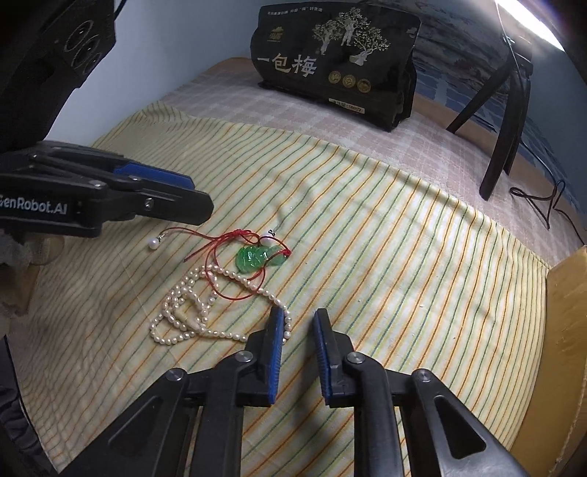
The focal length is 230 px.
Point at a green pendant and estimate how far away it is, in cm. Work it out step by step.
Position in the image: (251, 257)
Edges: (235, 262), (279, 251)
Size in the image = √((279 - 235)² + (262 - 251)²) = 45 px
Physical size ≈ 2.8 cm
Distance from the camera = focal length × physical size / size in the image = 230 × 2.8 / 45 = 14.3 cm
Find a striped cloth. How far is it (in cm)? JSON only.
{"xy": [426, 284], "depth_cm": 12.5}
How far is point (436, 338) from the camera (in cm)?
10.9
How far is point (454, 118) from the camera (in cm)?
24.9
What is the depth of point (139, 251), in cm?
14.4
